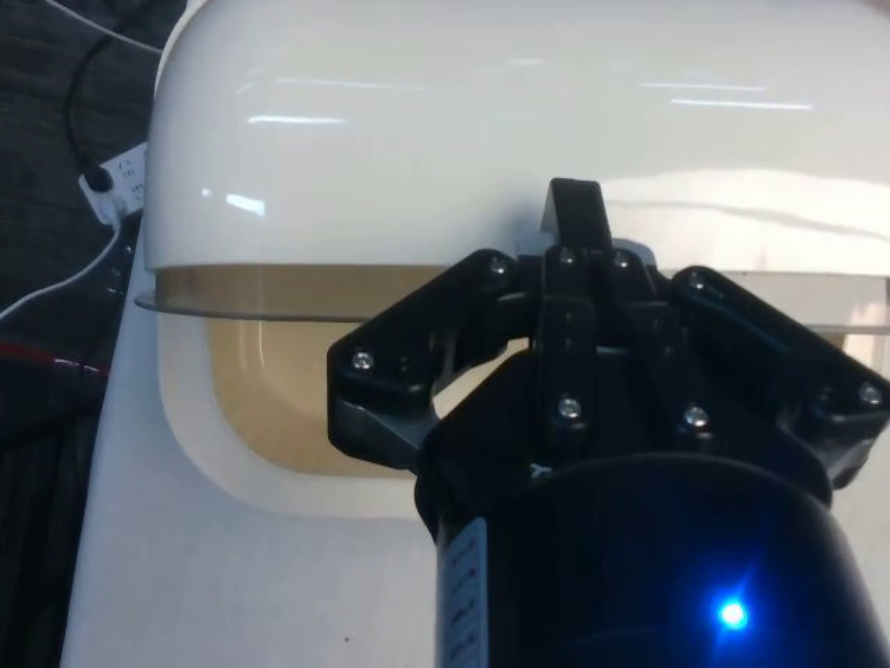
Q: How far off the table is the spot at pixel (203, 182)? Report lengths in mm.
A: ~261 millimetres
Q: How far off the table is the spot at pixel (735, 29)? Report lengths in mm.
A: ~248 millimetres
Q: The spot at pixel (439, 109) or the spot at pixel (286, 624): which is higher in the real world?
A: the spot at pixel (439, 109)
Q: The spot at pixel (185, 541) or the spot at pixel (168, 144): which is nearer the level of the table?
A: the spot at pixel (185, 541)
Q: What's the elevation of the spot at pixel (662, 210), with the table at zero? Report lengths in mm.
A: ~256 millimetres
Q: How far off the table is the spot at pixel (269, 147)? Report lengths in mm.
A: ~262 millimetres
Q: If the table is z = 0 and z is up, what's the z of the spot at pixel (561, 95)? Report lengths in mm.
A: ~256 millimetres
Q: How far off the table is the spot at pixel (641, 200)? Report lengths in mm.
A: ~256 millimetres
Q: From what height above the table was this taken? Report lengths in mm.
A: ~544 millimetres
